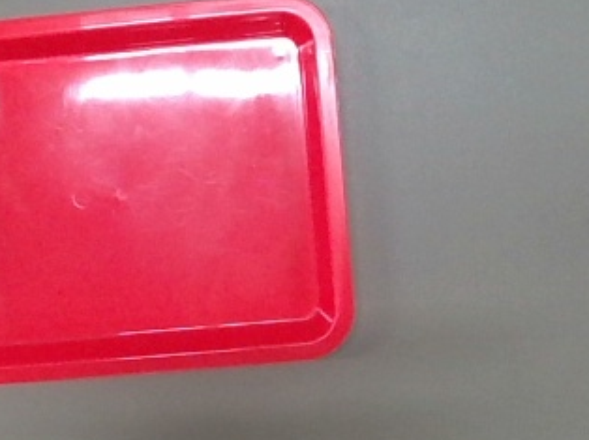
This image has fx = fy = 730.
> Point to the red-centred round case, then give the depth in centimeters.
No red-centred round case visible.
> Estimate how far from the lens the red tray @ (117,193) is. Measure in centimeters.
~54.3 cm.
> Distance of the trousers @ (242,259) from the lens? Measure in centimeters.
Can't see any trousers.
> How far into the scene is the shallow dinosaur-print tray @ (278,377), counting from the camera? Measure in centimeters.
Not in this picture.
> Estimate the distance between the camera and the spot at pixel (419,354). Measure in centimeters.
~56.1 cm.
